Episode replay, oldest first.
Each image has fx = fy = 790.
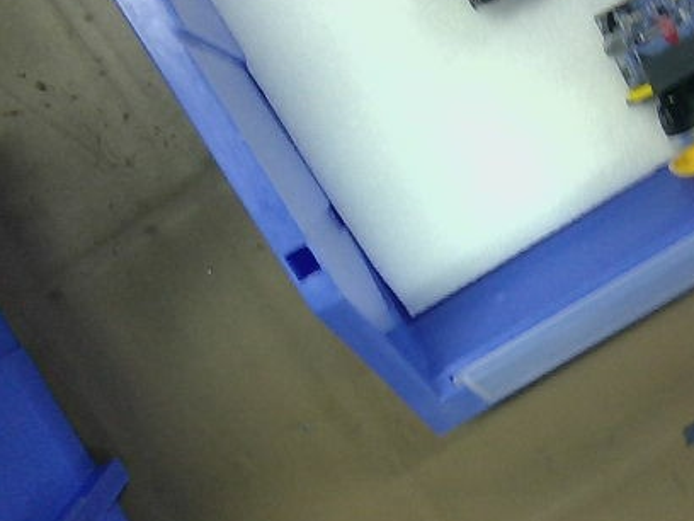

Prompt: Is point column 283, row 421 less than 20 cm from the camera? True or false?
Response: false

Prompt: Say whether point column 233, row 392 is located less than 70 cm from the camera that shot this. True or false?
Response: true

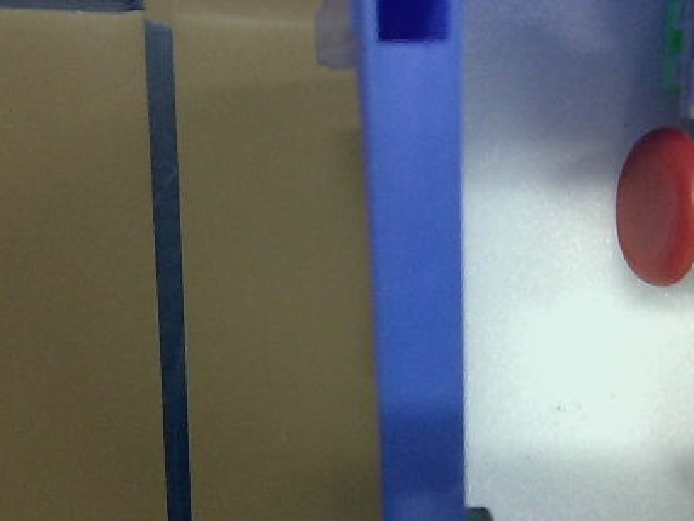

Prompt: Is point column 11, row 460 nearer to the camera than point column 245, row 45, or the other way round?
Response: point column 245, row 45

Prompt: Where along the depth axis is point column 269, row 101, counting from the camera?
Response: about 28.9 cm

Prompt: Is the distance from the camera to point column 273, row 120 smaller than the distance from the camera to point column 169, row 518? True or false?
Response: true

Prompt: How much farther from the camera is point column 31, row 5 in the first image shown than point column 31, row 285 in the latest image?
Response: 7.1 cm

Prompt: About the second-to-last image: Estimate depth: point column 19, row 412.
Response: about 37.0 cm

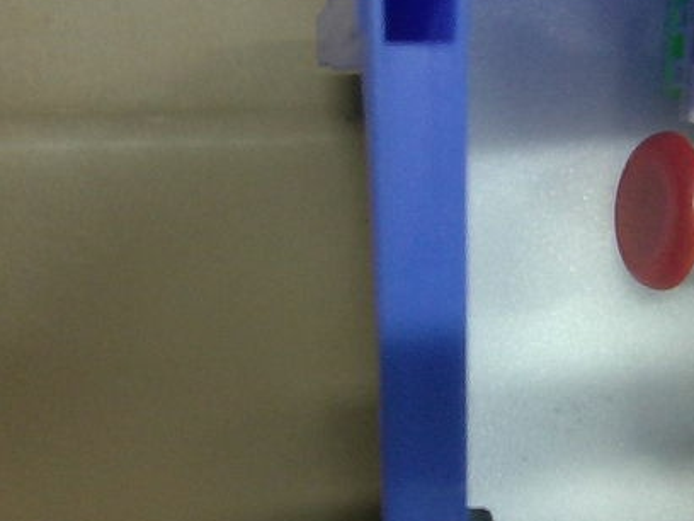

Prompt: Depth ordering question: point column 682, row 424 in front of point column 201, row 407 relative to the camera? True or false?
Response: true

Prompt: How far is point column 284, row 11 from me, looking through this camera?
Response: about 24.9 cm

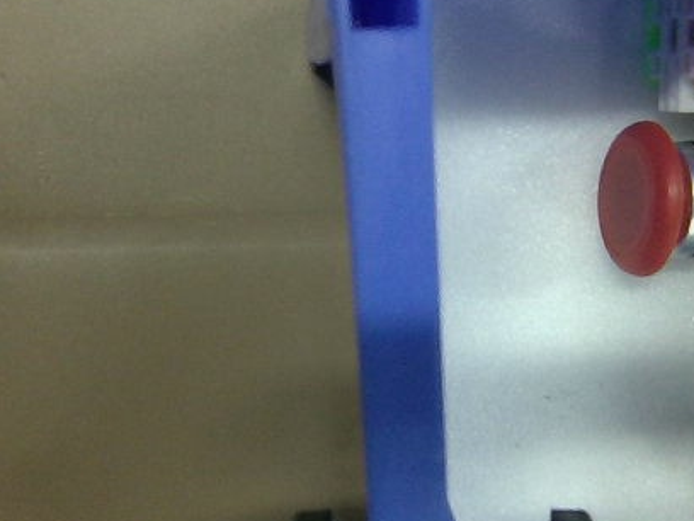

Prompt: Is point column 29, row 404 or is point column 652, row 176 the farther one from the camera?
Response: point column 29, row 404

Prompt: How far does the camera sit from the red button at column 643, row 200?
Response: about 18.9 cm

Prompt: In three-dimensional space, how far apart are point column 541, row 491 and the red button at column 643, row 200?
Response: about 10.1 cm

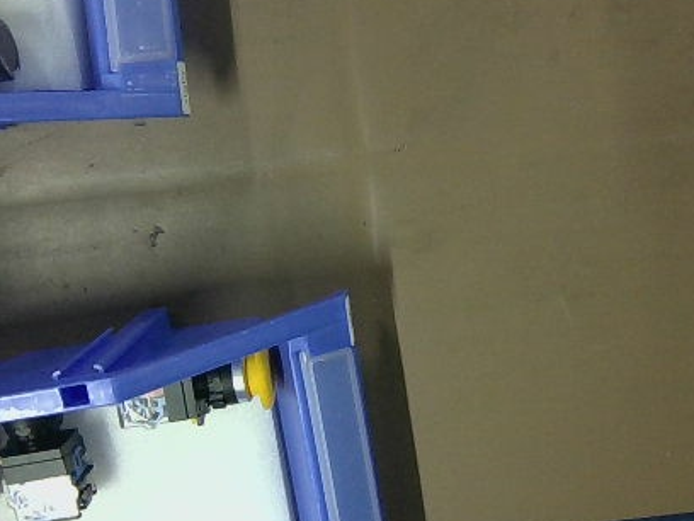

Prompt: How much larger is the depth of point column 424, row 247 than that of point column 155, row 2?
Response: about 6.8 cm

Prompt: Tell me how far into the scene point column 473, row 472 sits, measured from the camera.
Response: about 46.5 cm

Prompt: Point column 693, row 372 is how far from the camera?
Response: about 45.3 cm

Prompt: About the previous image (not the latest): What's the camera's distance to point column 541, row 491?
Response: about 24.0 cm

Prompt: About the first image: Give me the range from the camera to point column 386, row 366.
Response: about 30.0 cm

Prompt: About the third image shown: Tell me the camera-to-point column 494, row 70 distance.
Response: about 19.5 cm

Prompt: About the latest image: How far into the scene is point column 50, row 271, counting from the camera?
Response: about 44.7 cm

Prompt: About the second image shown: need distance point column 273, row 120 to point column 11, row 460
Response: about 17.9 cm

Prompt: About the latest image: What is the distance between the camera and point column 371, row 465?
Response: about 41.4 cm

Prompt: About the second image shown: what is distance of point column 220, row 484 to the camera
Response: about 33.1 cm

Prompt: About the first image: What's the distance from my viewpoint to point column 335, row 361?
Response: about 40.0 cm

